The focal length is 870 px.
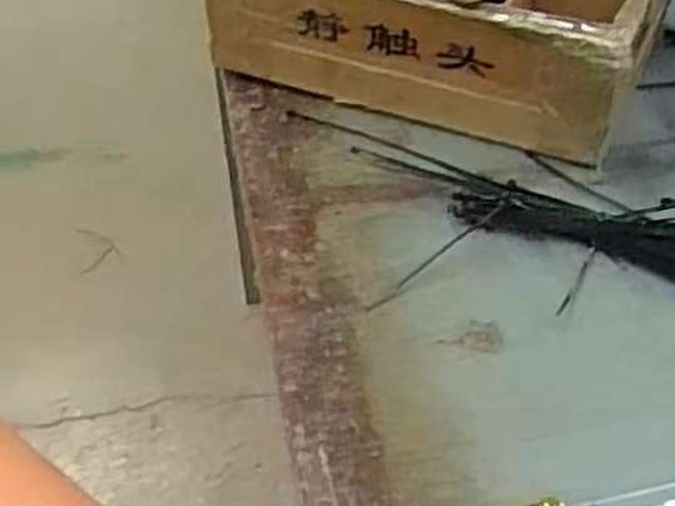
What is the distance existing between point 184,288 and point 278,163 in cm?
89.7

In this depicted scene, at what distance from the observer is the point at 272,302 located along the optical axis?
1.788 ft

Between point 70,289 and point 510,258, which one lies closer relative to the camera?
point 510,258

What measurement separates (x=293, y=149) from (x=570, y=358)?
266 millimetres

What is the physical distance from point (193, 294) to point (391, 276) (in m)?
0.994

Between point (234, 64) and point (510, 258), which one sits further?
point (234, 64)

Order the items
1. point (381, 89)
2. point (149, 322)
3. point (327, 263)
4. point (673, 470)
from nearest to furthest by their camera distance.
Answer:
point (673, 470) → point (327, 263) → point (381, 89) → point (149, 322)

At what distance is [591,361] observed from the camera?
505mm

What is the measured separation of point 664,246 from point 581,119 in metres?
0.124

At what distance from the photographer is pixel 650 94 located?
2.498 ft

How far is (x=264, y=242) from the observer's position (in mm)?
582

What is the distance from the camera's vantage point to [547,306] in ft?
1.750

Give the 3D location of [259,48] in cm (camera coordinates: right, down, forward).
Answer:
(-6.3, -16.7, 71.4)

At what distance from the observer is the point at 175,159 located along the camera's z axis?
5.989ft

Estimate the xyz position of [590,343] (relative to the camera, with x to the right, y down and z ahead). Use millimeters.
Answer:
(151, 54, 516)

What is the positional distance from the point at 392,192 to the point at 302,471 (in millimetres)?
242

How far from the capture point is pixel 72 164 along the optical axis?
1.745 metres

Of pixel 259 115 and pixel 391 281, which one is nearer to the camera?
pixel 391 281

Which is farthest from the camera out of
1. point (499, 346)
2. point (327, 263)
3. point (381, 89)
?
point (381, 89)

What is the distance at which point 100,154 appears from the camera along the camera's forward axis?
177.2cm

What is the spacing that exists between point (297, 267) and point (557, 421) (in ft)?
0.623

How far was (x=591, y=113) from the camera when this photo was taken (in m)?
0.630

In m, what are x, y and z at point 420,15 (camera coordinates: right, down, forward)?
(0.061, -0.175, 0.644)
